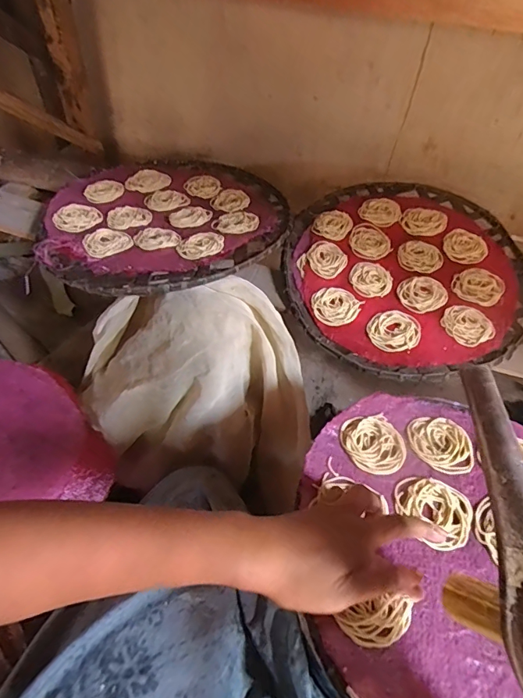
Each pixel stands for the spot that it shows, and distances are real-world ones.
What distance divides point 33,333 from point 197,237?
70.2cm

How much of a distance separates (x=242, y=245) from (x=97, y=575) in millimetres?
487

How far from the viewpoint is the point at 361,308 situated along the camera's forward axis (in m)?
0.67

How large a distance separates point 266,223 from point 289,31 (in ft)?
1.45

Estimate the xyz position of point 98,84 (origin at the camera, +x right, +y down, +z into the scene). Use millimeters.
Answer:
(-385, -625, 1037)

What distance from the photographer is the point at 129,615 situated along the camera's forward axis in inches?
17.48

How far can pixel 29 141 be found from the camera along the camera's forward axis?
1246 millimetres

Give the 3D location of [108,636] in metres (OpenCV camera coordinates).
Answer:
(-0.151, 0.284, 0.433)

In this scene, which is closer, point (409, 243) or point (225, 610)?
point (225, 610)

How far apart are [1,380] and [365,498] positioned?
568 millimetres

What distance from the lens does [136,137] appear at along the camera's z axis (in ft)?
3.84

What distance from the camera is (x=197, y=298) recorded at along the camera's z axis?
58.4 cm

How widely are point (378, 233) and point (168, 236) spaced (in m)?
0.36

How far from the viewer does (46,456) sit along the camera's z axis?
0.57 metres

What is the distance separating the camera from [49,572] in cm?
28.1

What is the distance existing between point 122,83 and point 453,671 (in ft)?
4.13

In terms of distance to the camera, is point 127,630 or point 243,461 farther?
point 243,461

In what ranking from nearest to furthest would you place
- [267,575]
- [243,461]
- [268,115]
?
[267,575] → [243,461] → [268,115]

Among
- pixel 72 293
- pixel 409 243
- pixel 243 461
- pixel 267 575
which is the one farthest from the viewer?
pixel 72 293

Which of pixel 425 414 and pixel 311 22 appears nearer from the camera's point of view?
pixel 425 414

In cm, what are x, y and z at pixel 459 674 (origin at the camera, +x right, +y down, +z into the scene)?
(15.6, 25.6, 34.5)

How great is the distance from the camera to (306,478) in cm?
44.4

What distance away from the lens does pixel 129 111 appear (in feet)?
3.71
